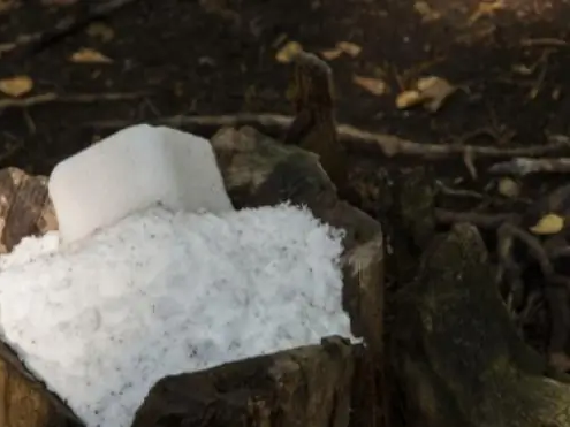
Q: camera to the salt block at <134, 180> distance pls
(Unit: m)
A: 1.550 metres
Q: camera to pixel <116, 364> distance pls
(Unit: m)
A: 1.419 metres
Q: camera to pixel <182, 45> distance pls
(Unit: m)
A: 2.386 metres
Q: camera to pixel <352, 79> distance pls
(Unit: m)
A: 2.316 metres
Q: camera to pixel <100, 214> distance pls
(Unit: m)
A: 1.545 metres
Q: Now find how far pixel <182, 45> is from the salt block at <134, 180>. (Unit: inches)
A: 34.0 inches
